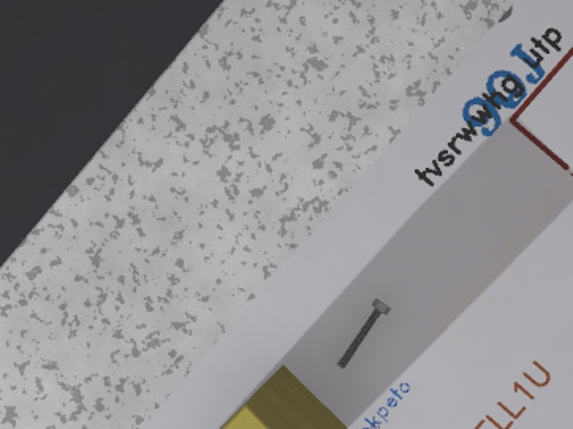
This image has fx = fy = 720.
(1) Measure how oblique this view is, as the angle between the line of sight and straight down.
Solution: About 8 degrees
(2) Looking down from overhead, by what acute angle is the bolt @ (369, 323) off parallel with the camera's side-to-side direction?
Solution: About 55 degrees
